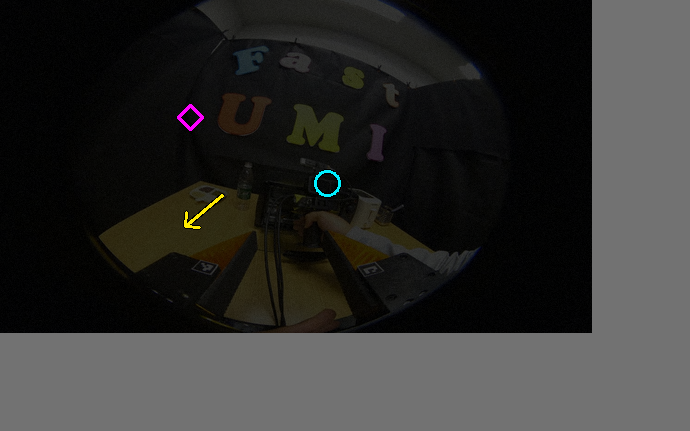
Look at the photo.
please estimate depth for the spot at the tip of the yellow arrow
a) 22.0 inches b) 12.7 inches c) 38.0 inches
b) 12.7 inches
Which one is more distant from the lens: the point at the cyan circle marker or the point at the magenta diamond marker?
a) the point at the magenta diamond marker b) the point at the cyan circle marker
a) the point at the magenta diamond marker
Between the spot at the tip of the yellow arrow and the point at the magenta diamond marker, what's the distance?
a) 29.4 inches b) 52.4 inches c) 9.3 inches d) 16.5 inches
a) 29.4 inches
